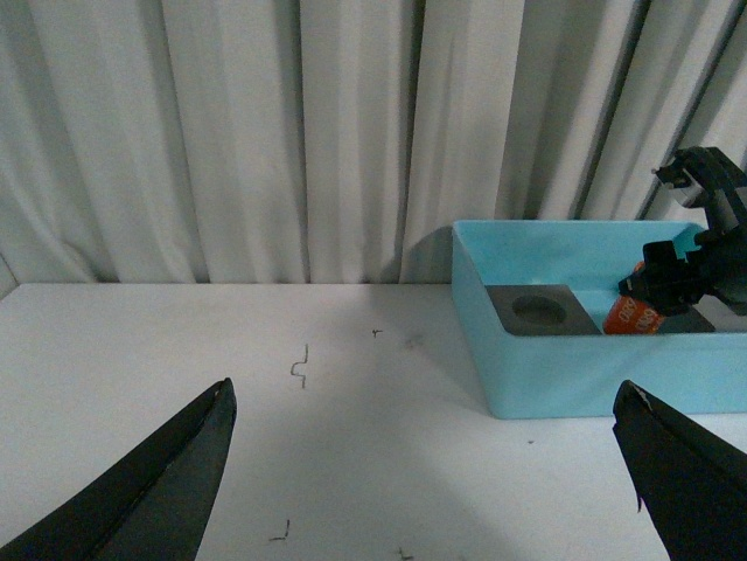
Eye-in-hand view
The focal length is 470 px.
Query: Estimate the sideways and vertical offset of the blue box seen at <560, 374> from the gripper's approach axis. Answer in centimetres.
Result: right by 15.2 centimetres, down by 19.4 centimetres
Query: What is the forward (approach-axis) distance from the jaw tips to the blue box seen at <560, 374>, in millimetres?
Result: 229 millimetres
